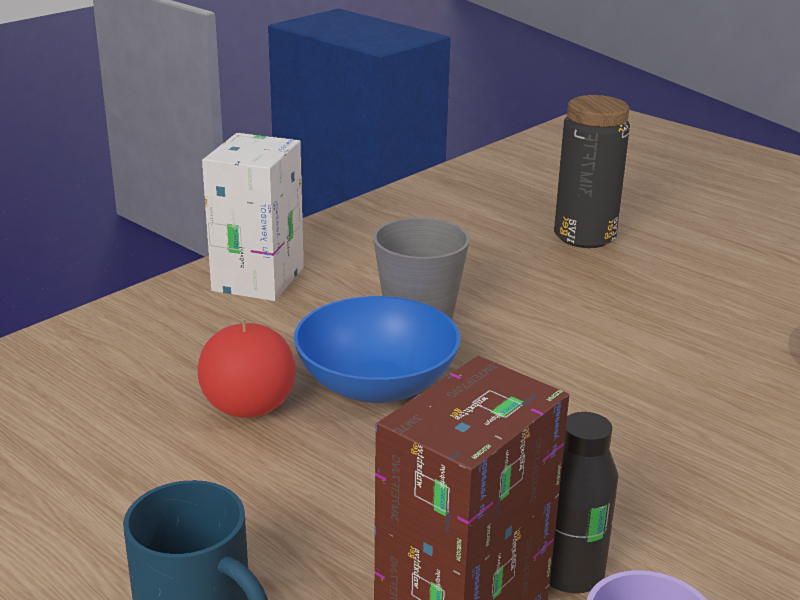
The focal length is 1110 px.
direct distance the box @ (254,215)–the bowl @ (376,347) = 17.3cm
direct distance the bottle @ (584,504)–the cup @ (422,273) = 32.9cm
direct distance the spot at (57,321)–the spot at (575,522) = 54.9cm
